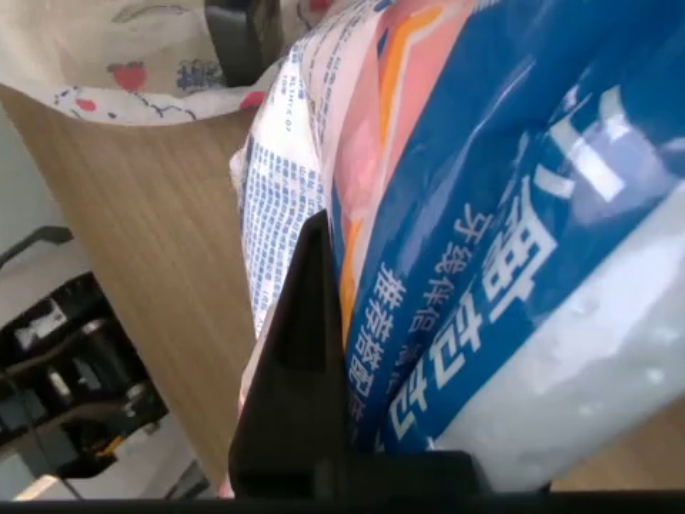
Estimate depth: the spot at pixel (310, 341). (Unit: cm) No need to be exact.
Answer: 9cm
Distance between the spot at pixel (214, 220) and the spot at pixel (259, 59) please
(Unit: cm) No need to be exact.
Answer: 12cm
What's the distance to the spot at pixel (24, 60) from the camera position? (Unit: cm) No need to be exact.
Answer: 32cm
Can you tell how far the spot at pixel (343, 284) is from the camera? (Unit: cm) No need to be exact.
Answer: 9cm
